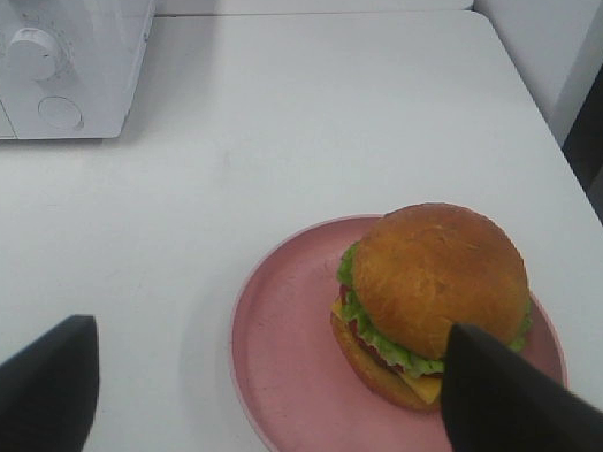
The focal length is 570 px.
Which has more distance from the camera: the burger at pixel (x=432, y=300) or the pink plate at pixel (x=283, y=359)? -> I'd go with the pink plate.
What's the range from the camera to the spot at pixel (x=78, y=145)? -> Estimated at 53.2 cm.
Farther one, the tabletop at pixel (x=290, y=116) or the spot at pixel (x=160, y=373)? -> The tabletop at pixel (x=290, y=116) is further away.
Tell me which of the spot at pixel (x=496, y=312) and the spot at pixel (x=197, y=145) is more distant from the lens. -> The spot at pixel (x=197, y=145), it's more distant.
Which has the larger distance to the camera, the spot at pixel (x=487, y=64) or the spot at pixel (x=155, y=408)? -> I'd go with the spot at pixel (x=487, y=64).
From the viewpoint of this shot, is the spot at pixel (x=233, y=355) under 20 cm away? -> No
